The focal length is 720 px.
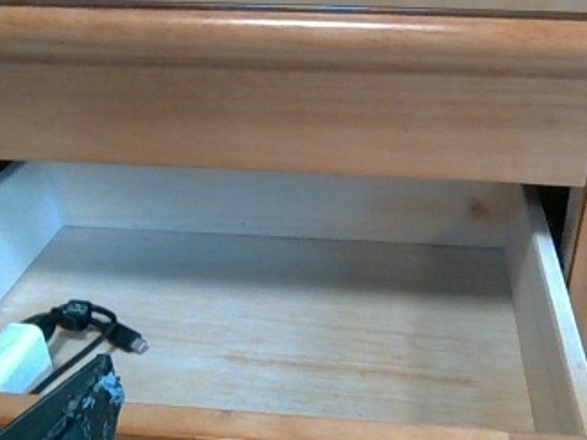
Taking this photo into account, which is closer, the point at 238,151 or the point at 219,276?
the point at 238,151

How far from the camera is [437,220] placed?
507 mm

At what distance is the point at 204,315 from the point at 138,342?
0.05 meters

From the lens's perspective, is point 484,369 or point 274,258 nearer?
point 484,369

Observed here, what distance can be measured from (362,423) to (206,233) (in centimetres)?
32.5

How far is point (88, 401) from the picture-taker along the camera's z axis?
3.54 inches

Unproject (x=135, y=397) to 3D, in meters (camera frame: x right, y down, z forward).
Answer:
(-0.087, 0.098, 0.400)

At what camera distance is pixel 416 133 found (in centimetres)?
35.9

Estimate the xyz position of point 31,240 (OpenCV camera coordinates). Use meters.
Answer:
(-0.183, 0.014, 0.510)

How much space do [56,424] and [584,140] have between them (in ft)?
1.06

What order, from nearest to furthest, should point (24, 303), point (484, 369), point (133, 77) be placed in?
point (133, 77) < point (484, 369) < point (24, 303)

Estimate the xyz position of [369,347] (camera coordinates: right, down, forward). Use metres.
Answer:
(0.046, 0.077, 0.428)

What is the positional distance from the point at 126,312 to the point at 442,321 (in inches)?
7.97

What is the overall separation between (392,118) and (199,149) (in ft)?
0.34

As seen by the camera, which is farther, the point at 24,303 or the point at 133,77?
the point at 24,303

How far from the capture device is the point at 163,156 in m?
0.39

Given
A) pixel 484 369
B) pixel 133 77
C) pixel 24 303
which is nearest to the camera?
pixel 133 77

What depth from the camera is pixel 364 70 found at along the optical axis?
344 mm

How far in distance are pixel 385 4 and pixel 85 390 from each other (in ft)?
0.92

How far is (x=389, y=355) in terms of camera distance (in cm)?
42.2

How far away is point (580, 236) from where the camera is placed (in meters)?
0.38

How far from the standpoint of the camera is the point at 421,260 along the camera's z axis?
0.50m

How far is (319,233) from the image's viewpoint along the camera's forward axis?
0.53 m
